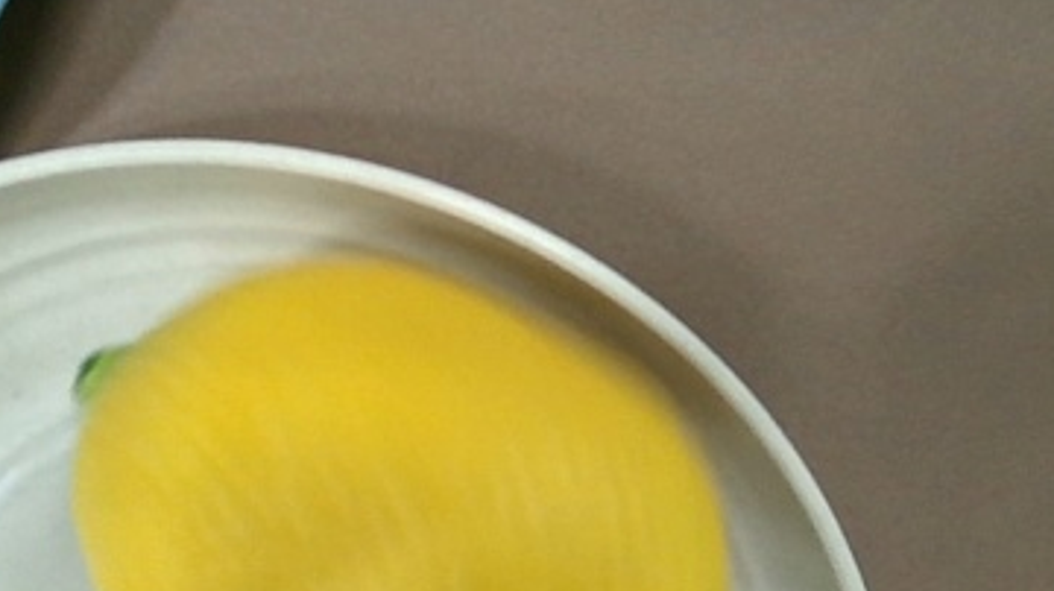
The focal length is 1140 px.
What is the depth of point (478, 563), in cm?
14.5
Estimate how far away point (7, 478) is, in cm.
18.6
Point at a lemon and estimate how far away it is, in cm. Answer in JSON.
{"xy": [399, 528], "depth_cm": 14.4}
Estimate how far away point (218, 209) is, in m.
0.161
